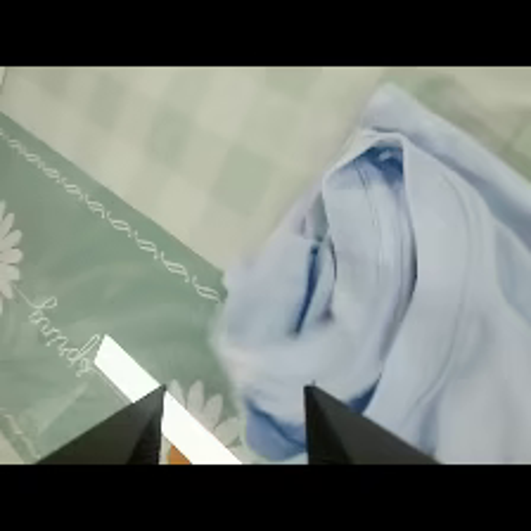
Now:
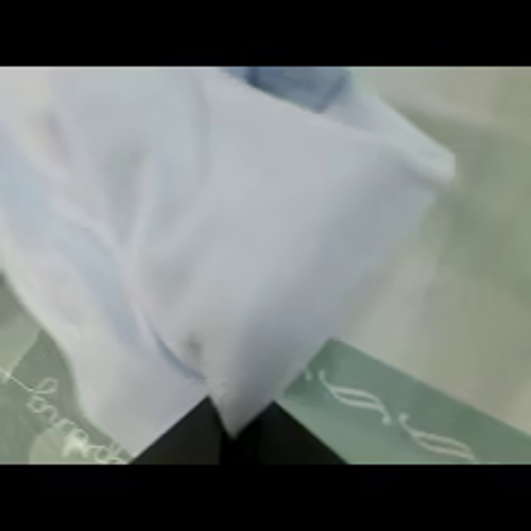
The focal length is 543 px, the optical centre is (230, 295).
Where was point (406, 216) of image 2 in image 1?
out of view
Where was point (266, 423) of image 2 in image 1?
on the gripper
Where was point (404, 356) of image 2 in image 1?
out of view
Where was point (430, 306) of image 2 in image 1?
out of view
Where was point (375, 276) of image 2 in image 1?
out of view
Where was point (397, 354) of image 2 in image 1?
out of view
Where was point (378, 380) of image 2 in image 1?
out of view
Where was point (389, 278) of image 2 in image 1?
out of view
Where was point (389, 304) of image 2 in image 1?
out of view
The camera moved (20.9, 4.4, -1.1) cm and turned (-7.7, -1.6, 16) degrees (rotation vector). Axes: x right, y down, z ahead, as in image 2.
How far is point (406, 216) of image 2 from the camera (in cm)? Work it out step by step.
Same point in image 1: out of view, so can't triangulate
Estimated depth: about 16.7 cm
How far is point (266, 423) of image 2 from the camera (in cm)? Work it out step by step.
Same point in image 1: it moves with the camera, so can't triangulate
Estimated depth: about 15.7 cm
